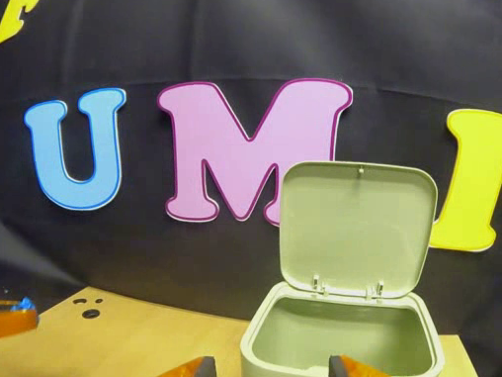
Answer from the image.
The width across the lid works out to 18.6 cm.
